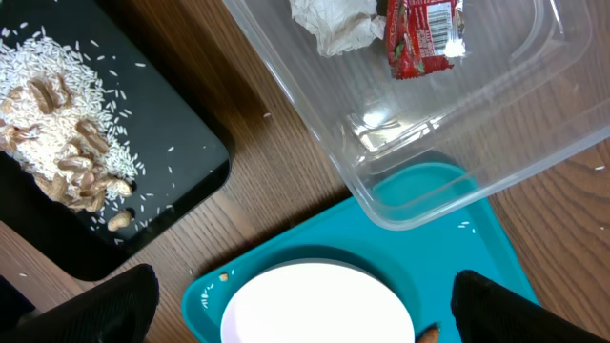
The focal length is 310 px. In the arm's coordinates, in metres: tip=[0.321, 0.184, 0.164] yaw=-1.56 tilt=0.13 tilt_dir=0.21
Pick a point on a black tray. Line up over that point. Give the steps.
Black tray: pixel (88, 252)
Going straight down, the gripper lands at: (310, 145)
Offset right in the image ~ -0.201 m
Offset up in the image ~ -0.100 m
Image right, in the arm's axes = (cos(yaw), sin(yaw)) = (cos(-1.56), sin(-1.56)) = (0.011, -1.000)
Image up, in the arm's axes = (-sin(yaw), cos(yaw)) = (1.000, 0.011)
Move = offset right * image right + offset up * image up = -0.201 * (0.011, -1.000) + (-0.100) * (1.000, 0.011) = (-0.102, 0.200) m
New position = tip + move = (0.321, 0.184) + (-0.102, 0.200) = (0.219, 0.384) m
Length of the move = sqrt((-0.102)**2 + 0.200**2) = 0.225 m
Lined up before the move (within 0.02 m)? 0.225 >= 0.02, so no
